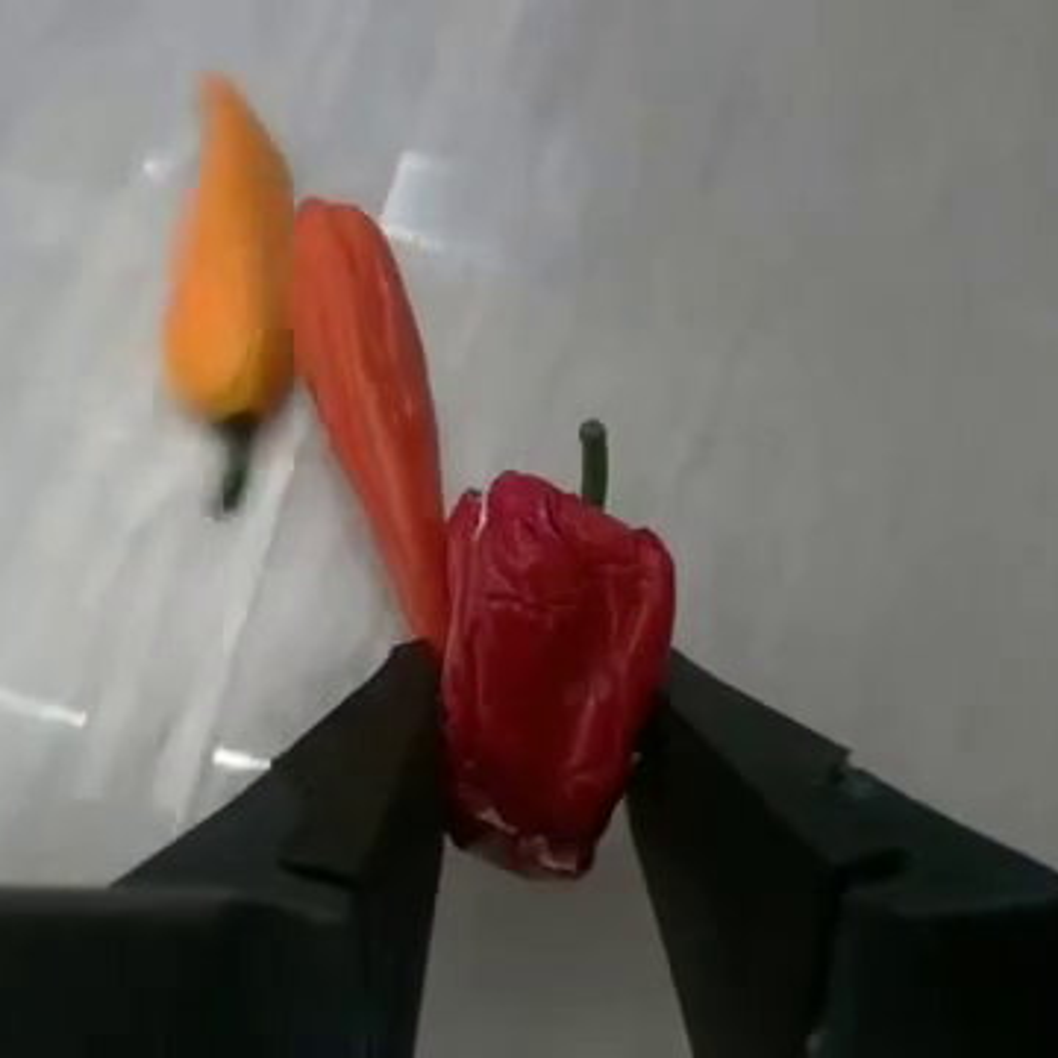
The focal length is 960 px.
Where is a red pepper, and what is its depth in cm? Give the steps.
Location: (562, 577)
Opposite edges: (554, 874), (562, 492)
Size in pixels = sqrt((562 - 554)^2 + (874 - 492)^2) = 382 px
Actual size: about 3.7 cm
Depth = focal length * actual size / size in pixels = 960 * 3.7 / 382 = 9.3 cm
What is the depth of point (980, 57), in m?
0.154
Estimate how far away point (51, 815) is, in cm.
12.1
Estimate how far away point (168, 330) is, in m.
0.128
